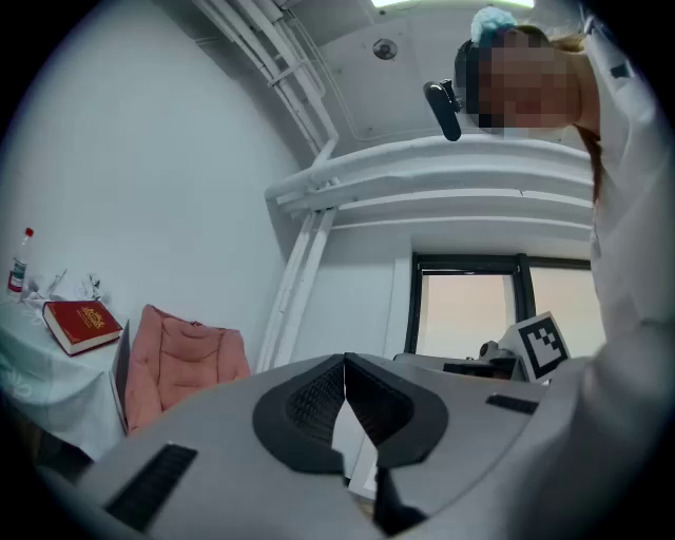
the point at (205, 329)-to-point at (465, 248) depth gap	286mm
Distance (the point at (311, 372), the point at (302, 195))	1440mm
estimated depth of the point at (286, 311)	1030mm
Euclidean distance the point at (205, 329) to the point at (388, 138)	2445mm
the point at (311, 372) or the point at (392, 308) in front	the point at (311, 372)
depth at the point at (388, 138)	1491mm
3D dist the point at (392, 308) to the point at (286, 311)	691mm
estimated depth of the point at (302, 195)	1291mm
